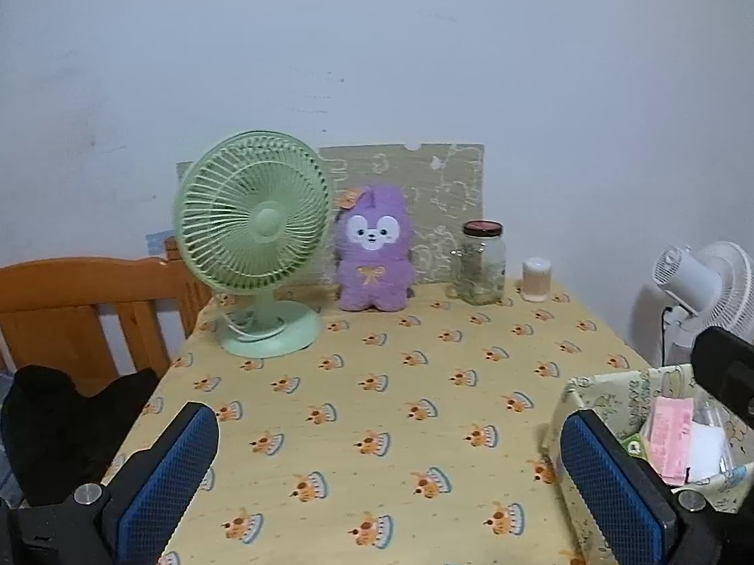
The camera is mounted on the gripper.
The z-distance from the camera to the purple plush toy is 70 centimetres.
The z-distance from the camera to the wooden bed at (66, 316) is 75 centimetres.
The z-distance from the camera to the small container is 73 centimetres.
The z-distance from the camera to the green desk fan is 49 centimetres.
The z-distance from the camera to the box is 35 centimetres.
